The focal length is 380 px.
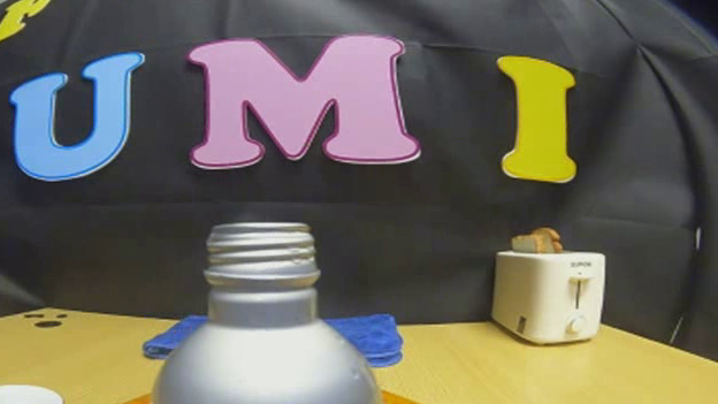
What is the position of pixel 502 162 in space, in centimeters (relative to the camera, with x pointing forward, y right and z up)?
(57.5, 24.0, 7.9)

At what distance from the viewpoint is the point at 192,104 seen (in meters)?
0.533

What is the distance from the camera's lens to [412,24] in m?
0.575

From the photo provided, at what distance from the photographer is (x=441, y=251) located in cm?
58.1

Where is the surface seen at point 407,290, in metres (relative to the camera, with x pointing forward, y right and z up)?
(0.581, 0.084, -0.160)

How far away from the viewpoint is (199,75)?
53.3 cm

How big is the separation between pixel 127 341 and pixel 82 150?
1.254 feet

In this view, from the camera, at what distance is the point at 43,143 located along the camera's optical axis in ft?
1.557

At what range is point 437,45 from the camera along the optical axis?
1.885ft

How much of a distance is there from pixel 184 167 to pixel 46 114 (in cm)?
31.5

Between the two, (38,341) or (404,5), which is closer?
(38,341)

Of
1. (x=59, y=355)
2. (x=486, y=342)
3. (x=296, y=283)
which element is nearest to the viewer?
(x=296, y=283)

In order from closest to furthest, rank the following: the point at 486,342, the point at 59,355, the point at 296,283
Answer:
1. the point at 296,283
2. the point at 59,355
3. the point at 486,342

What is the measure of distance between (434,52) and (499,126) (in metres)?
0.173

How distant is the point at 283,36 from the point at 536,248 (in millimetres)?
533

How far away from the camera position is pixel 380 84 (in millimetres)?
562

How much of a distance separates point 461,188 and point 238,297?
0.536 meters

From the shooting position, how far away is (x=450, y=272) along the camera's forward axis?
0.583 meters

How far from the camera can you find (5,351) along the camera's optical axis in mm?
283

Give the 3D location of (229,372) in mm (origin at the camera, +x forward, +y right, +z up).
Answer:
(70, -28, -43)

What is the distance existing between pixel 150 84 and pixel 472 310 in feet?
2.301

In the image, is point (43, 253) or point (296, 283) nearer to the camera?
point (296, 283)

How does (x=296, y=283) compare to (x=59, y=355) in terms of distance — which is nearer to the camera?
(x=296, y=283)
